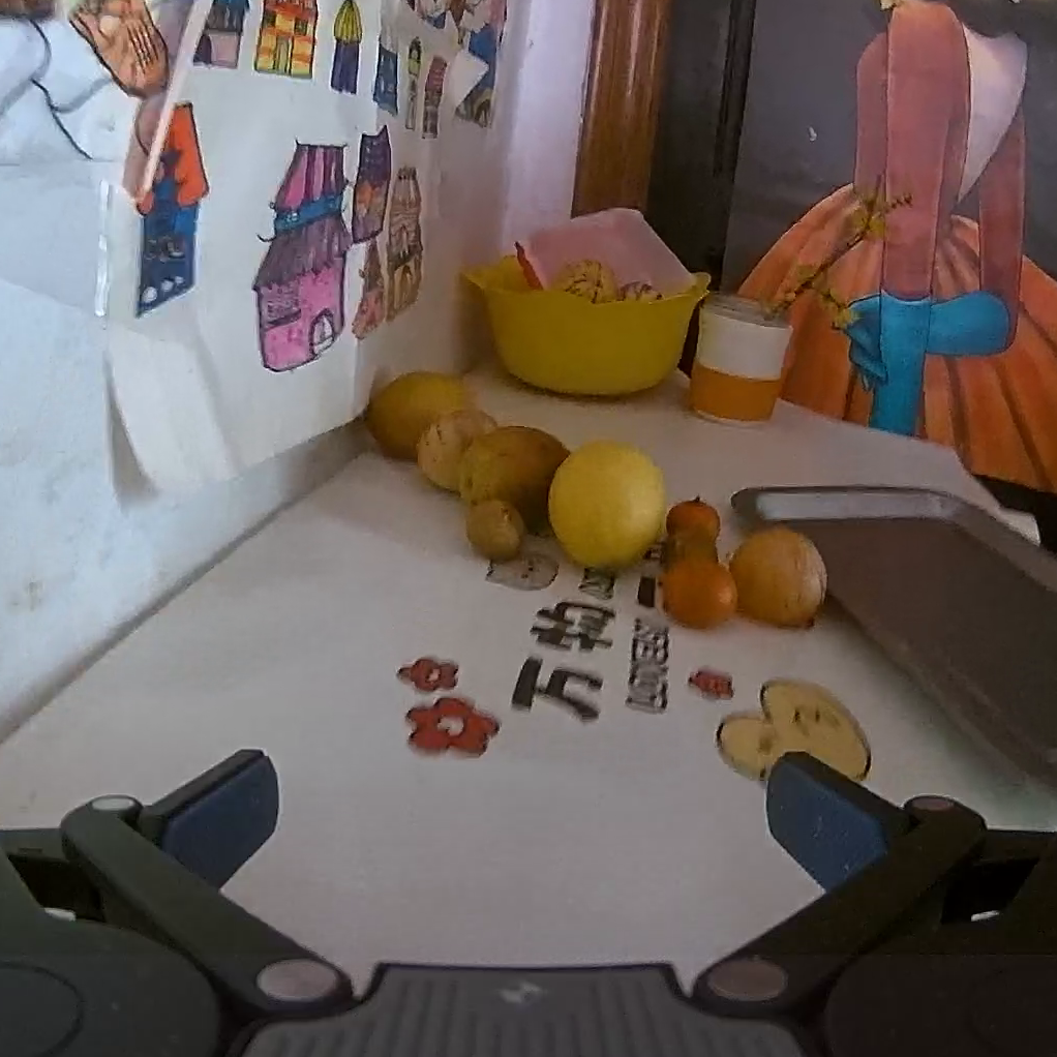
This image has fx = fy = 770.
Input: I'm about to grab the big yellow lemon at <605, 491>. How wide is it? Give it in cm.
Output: 5.5 cm
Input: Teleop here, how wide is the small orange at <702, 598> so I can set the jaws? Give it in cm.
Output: 3.2 cm
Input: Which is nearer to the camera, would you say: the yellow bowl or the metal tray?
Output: the metal tray
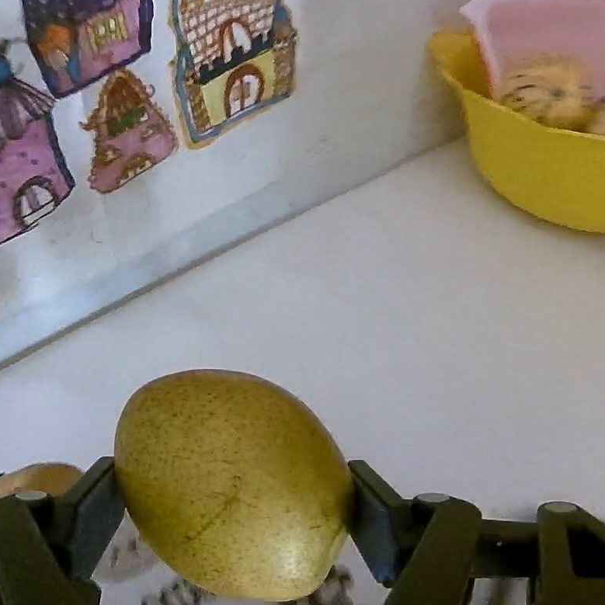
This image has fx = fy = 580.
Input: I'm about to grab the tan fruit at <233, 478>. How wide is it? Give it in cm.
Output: 5.1 cm
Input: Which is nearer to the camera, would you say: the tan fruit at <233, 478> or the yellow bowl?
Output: the tan fruit
